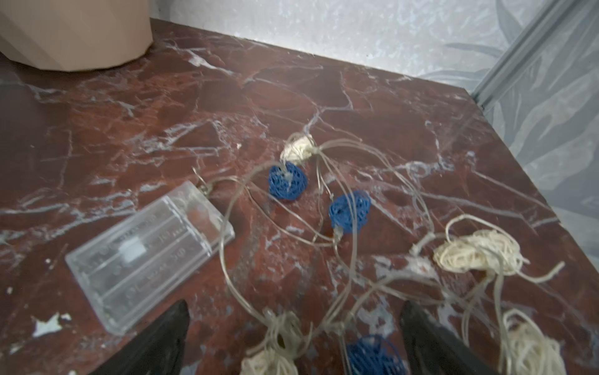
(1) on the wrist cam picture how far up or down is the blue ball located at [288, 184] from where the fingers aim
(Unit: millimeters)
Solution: up by 16 millimetres
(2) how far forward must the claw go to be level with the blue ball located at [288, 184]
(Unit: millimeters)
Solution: 90 millimetres
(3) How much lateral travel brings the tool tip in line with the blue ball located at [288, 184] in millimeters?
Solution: left by 5 millimetres
